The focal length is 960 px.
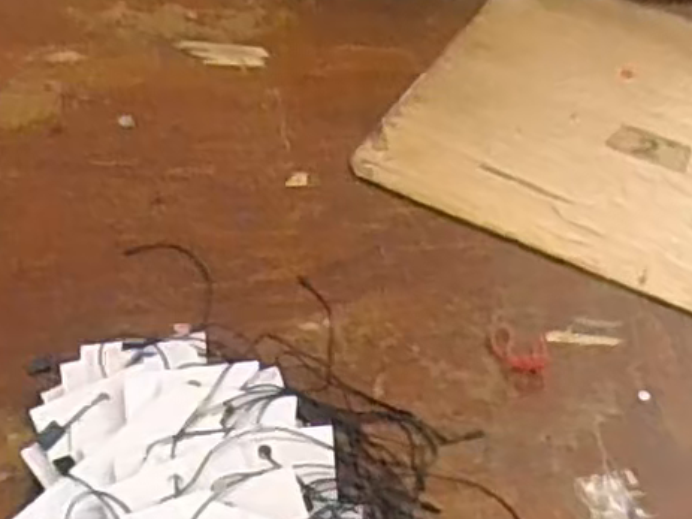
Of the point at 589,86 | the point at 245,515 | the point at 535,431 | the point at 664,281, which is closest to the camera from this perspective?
the point at 245,515

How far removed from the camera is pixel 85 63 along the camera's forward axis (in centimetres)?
55.8

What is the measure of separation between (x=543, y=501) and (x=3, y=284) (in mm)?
255

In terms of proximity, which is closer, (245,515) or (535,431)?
(245,515)

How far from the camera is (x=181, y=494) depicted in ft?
1.098

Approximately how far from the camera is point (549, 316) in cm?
44.2

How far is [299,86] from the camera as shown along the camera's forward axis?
0.551 m

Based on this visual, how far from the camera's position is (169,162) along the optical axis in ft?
1.655

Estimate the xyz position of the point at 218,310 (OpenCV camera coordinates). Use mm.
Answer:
(-57, 23, 439)

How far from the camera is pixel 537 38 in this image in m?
0.586

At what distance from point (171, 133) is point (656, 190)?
26.0 centimetres

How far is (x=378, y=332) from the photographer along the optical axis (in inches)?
17.06

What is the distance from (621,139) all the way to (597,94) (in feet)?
0.132

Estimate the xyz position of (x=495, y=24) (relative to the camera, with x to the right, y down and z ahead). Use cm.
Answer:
(9.3, -14.6, 59.5)

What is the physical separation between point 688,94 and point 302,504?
361mm

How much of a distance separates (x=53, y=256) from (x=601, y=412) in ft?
0.850

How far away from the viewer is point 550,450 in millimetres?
393

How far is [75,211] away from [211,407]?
162 millimetres

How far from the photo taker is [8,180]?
49.0cm

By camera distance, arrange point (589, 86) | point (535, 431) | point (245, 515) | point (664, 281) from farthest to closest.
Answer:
point (589, 86) > point (664, 281) > point (535, 431) > point (245, 515)

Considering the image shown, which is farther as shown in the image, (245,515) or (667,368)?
(667,368)

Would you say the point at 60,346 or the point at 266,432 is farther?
the point at 60,346

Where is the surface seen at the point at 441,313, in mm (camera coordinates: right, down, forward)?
(45, 25, 443)
